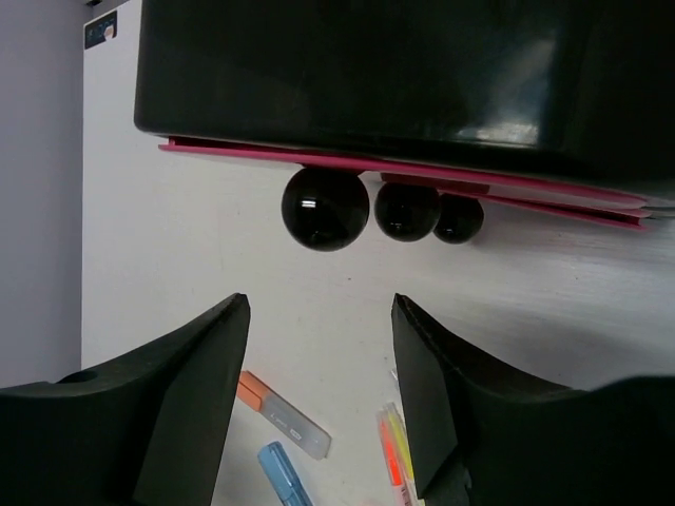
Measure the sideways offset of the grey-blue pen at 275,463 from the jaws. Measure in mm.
Left by 51 mm

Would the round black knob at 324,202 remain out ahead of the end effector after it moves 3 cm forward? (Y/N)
N

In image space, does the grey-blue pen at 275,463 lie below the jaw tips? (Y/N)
Y

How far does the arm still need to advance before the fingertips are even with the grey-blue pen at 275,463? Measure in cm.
1.0 cm

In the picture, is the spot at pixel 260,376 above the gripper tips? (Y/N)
N

